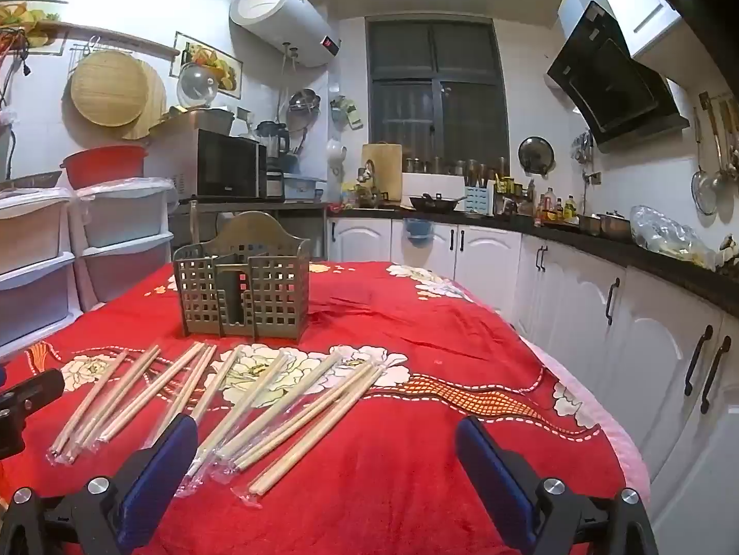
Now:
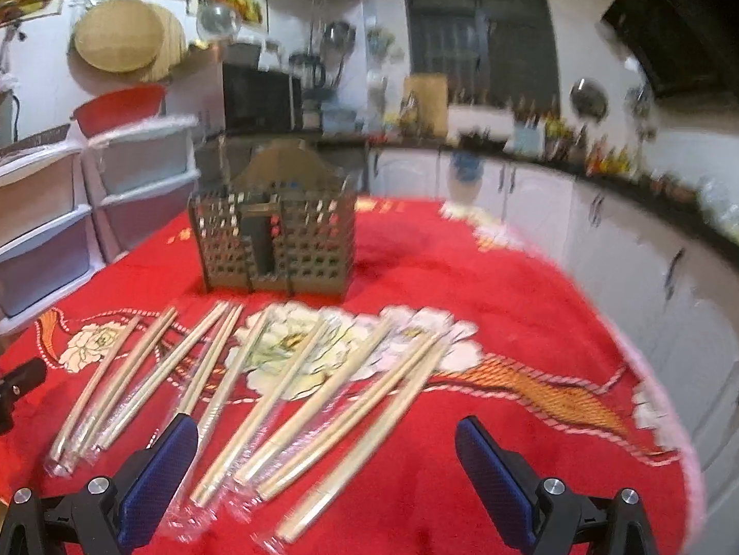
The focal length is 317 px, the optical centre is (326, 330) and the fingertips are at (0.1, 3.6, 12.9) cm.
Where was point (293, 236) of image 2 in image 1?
[258, 290]
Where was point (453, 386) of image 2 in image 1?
[386, 395]
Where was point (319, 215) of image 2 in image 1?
[280, 273]
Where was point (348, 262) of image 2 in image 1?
[302, 312]
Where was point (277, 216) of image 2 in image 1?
[246, 274]
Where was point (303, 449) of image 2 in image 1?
[268, 436]
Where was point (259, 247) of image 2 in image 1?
[230, 299]
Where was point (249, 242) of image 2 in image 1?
[222, 294]
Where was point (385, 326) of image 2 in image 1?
[332, 358]
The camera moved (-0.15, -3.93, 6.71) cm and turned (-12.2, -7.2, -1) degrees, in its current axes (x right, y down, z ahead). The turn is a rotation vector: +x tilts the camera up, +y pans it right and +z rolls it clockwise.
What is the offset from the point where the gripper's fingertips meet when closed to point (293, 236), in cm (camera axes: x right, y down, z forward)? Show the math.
In image 1: (258, 290)
Lens distortion: too large to triangulate
Estimated depth ~ 30.4 cm
Right of the camera ~ -3.3 cm
Down from the camera ~ -9.4 cm
Offset = (right, down, depth) - fingertips = (-3.3, -9.4, 30.4) - (0.1, 3.6, 12.9) = (-3.4, -13.0, 17.5) cm
Between the fingers? no
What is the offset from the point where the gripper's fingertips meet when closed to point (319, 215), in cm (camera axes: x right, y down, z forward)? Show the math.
In image 1: (280, 273)
Lens distortion: too large to triangulate
Estimated depth ~ 28.4 cm
Right of the camera ~ -0.7 cm
Down from the camera ~ -10.9 cm
Offset = (right, down, depth) - fingertips = (-0.7, -10.9, 28.4) - (0.1, 3.6, 12.9) = (-0.8, -14.5, 15.5) cm
Between the fingers? no
